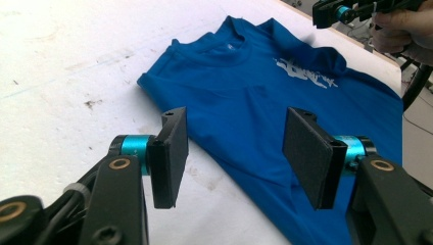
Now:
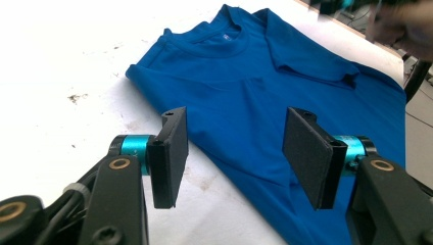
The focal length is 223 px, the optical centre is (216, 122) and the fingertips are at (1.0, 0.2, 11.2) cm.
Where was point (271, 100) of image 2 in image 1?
[273, 106]
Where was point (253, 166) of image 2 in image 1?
[256, 168]
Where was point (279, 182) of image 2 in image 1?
[280, 183]
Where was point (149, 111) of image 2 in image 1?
[159, 117]
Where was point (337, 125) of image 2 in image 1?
[337, 129]
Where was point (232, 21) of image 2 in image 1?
[235, 32]
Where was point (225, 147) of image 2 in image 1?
[230, 150]
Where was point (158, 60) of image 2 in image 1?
[166, 68]
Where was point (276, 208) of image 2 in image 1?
[278, 208]
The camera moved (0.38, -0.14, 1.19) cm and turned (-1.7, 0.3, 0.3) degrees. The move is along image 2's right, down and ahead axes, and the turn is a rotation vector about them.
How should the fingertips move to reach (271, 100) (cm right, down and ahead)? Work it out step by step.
Match in image 1: (273, 106)
Lens distortion: small
Without the rotation = (273, 106) rotated by (1.7, -0.3, -0.3) degrees = (272, 99)
Disparity in x = 272 − 271 = 1 px, too small to triangulate
Depth ≈ 23.1 cm
Right of the camera = (x − centre x) × depth / focal length = (271 − 216) × 23.1 / 223 = 5.7 cm
Down from the camera = (y − centre y) × depth / focal length = (100 − 122) × 23.1 / 223 = -2.3 cm
Offset = (right, down, depth) − fingertips = (5.7, -2.3, 23.1) − (1.0, 0.2, 11.2) = (4.7, -2.5, 11.9) cm
If I closed now, would that point be between the fingertips? no
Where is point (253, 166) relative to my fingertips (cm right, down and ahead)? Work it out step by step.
Match in image 1: (256, 168)
Lens distortion: small
Without the rotation = (256, 168) rotated by (1.7, -0.3, -0.3) degrees = (255, 161)
Disparity in y = 161 − 166 = -5 px, too small to triangulate
Depth ≈ 16.5 cm
Right of the camera = (x − centre x) × depth / focal length = (253 − 216) × 16.5 / 223 = 2.7 cm
Down from the camera = (y − centre y) × depth / focal length = (166 − 122) × 16.5 / 223 = 3.3 cm
Offset = (right, down, depth) − fingertips = (2.7, 3.3, 16.5) − (1.0, 0.2, 11.2) = (1.7, 3.1, 5.3) cm
If I closed now, would that point be between the fingertips? no
